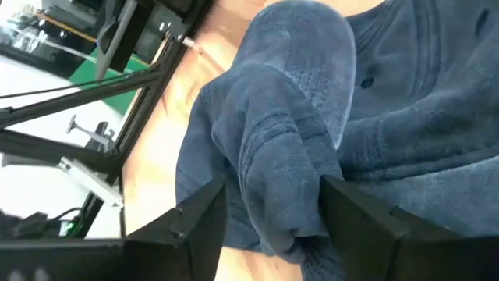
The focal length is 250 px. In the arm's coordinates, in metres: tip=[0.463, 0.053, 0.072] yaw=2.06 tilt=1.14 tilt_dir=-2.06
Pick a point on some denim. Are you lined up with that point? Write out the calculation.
Denim: pixel (402, 55)
Spot straight below the gripper: (278, 183)
Offset right in the image ~ 0.046 m
Offset up in the image ~ 0.083 m
Image right, in the arm's axes = (cos(yaw), sin(yaw)) = (cos(2.06), sin(2.06)) = (-0.470, 0.883)
Image up, in the arm's axes = (-sin(yaw), cos(yaw)) = (-0.883, -0.470)
Move = offset right * image right + offset up * image up = 0.046 * (-0.470, 0.883) + 0.083 * (-0.883, -0.470) = (-0.095, 0.002) m
Goal = tip + move = (0.463, 0.053) + (-0.095, 0.002) = (0.368, 0.055) m
Distance to move = sqrt((-0.095)**2 + 0.002**2) = 0.095 m
Lined up (within 0.02 m)? 0.095 >= 0.02, so no
